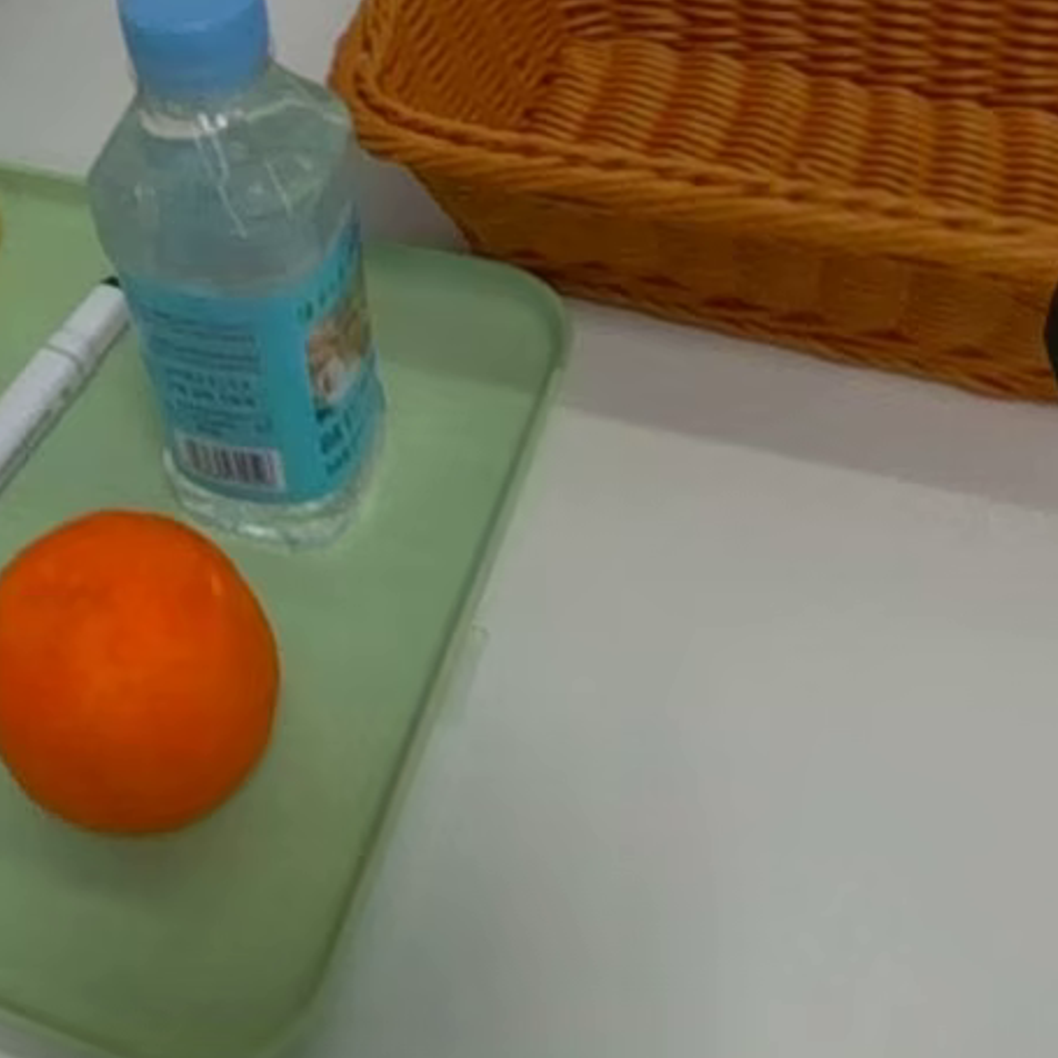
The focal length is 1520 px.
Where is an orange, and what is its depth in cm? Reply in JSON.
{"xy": [122, 628], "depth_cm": 34.1}
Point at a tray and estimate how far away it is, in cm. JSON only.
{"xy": [131, 949], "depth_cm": 36.3}
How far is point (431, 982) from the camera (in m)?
0.35
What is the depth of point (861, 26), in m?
0.54
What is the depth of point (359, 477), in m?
0.45
